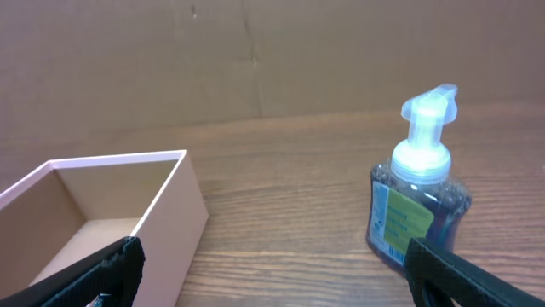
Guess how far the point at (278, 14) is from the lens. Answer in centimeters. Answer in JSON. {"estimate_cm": 51.2}
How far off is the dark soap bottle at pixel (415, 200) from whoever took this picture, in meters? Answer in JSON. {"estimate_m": 0.213}
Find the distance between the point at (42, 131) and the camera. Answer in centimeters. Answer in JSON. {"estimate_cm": 70.5}
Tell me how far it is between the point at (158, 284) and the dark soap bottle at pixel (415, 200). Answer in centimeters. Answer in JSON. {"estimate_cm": 22.5}
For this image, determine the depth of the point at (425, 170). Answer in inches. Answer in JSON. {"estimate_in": 8.1}
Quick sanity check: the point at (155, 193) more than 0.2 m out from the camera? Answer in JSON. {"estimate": true}
